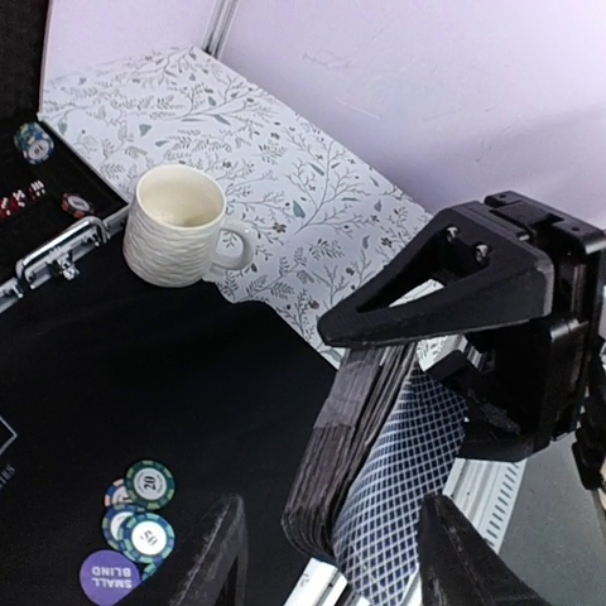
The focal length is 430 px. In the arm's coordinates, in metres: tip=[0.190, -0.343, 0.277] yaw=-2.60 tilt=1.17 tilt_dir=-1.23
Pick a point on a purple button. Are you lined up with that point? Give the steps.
Purple button: at (110, 575)
Where the gripper would land if it went straight down: (318, 519)
Gap right in the picture ≈ -0.056 m
Gap up in the picture ≈ -0.026 m
Picture right, in the arm's axes = (cos(yaw), sin(yaw)) = (cos(-2.60), sin(-2.60)) = (-0.857, -0.516)
Picture up, in the arm's axes = (-sin(yaw), cos(yaw)) = (0.516, -0.857)
Move = gap right · picture right + gap up · picture up = -0.056 · (-0.857, -0.516) + (-0.026) · (0.516, -0.857) = (0.035, 0.051) m
Target = tip + move = (0.190, -0.343) + (0.035, 0.051) = (0.225, -0.292) m
Distance to move = √(0.035² + 0.051²) = 0.062 m
Lined up (within 0.02 m)? 0.062 ≥ 0.02, so no
